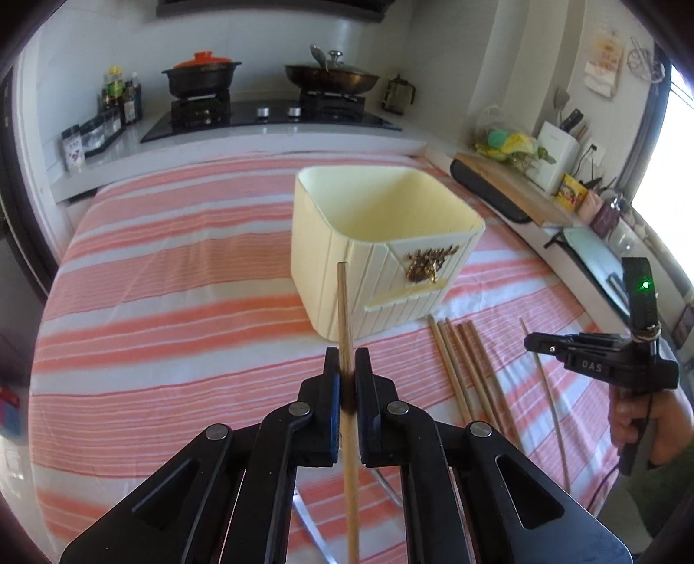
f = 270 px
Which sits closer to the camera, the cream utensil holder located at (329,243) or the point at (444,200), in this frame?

cream utensil holder located at (329,243)

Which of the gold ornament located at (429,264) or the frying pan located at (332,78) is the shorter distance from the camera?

gold ornament

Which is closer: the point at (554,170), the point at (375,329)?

point at (375,329)

